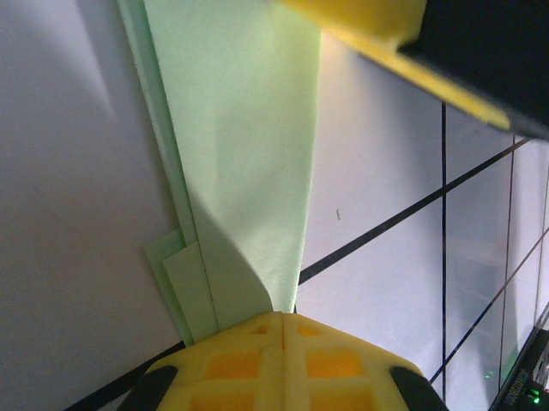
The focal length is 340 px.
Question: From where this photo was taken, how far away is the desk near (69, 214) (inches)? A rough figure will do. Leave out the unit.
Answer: 2

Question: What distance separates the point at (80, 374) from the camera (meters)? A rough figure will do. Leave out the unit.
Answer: 0.06

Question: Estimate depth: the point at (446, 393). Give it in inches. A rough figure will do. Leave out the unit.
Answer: 8

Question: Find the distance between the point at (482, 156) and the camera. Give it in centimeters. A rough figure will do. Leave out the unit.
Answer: 18

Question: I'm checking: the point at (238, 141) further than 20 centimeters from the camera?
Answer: No

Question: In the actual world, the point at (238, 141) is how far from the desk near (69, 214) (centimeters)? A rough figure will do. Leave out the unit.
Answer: 4

